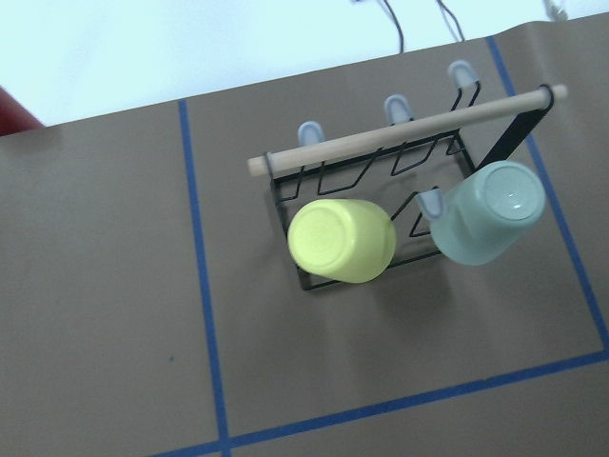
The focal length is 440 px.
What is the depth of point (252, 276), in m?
0.482
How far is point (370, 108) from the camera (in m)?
0.542
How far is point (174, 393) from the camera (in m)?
0.451
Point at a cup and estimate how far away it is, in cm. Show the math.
Position in the image: (341, 240)
Endpoints: (341, 199), (341, 280)
Size in pixels = 280 - 199 = 81 px
Physical size: about 6.3 cm
Depth = focal length * physical size / size in pixels = 440 * 6.3 / 81 = 34.2 cm
